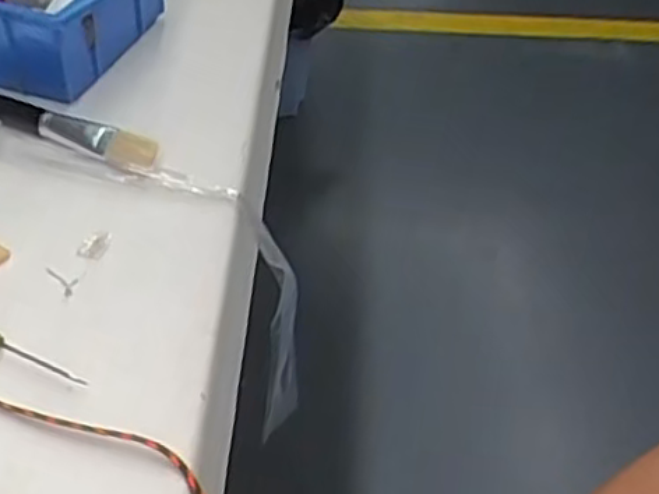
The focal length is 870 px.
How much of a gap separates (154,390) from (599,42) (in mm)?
2323

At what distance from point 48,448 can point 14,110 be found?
238mm

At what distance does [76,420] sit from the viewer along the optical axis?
1.189 ft

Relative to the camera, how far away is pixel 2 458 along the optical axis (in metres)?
0.353

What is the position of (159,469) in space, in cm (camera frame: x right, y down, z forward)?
(-6.9, 9.0, 34.9)

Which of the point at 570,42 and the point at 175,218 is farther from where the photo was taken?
the point at 570,42

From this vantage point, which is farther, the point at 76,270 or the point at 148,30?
the point at 148,30

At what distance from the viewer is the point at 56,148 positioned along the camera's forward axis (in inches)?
19.39

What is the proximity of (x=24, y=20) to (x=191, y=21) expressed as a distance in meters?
0.149

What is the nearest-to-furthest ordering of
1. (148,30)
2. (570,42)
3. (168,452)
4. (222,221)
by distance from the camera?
(168,452) < (222,221) < (148,30) < (570,42)

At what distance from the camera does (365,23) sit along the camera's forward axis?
7.045 feet

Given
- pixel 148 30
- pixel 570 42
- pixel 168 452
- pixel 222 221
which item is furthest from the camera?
pixel 570 42

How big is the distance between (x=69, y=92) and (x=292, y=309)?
0.193 m

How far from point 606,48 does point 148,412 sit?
231.1 centimetres

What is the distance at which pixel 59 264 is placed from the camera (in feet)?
1.423

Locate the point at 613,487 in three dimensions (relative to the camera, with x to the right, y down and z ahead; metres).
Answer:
(0.108, 0.091, 0.335)

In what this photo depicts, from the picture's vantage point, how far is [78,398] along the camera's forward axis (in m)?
0.371

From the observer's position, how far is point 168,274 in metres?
0.436

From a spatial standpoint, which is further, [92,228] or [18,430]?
[92,228]

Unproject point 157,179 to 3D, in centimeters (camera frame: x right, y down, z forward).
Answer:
(-9.4, -3.7, 47.2)

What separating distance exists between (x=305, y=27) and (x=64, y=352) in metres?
1.525

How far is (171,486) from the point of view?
345mm

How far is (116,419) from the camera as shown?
1.186ft
